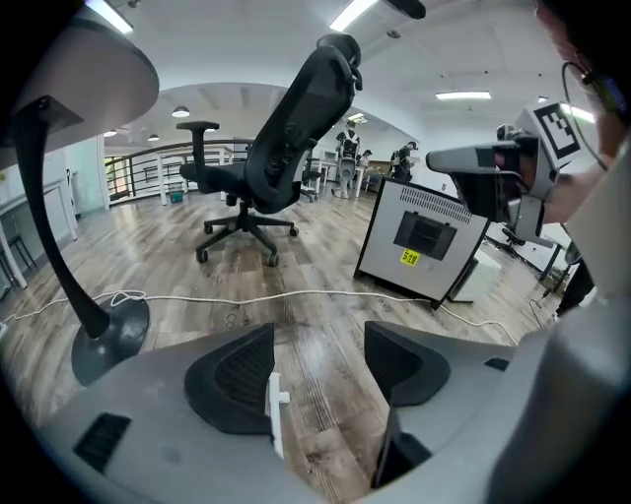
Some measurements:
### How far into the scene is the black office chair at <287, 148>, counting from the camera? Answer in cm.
54.5 cm

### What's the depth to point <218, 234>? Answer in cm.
68.4 cm

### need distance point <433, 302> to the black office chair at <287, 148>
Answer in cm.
92.8 cm

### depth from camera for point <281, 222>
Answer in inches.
38.3 in

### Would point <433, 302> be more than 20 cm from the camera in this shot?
yes

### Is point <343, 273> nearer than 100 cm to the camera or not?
yes

